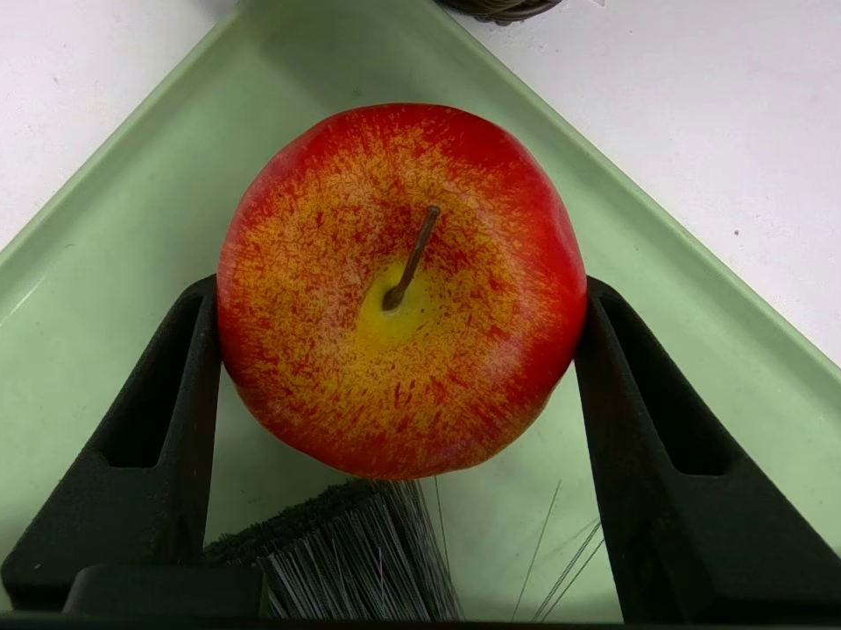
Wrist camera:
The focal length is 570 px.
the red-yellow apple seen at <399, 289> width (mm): 67
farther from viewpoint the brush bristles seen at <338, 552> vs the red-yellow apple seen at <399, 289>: brush bristles
